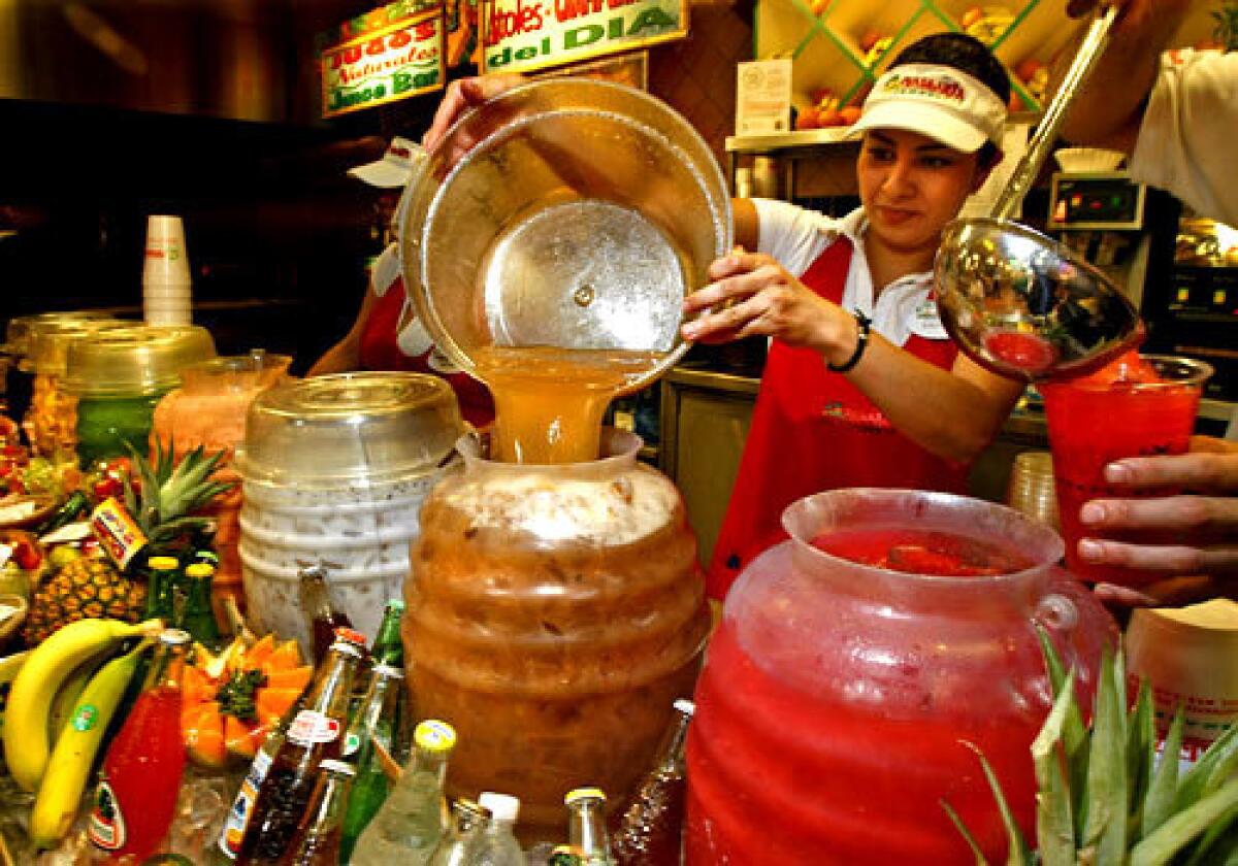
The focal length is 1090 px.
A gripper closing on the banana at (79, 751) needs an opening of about 31mm.
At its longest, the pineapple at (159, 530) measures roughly 283mm.
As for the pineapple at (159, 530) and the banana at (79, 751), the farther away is the pineapple.
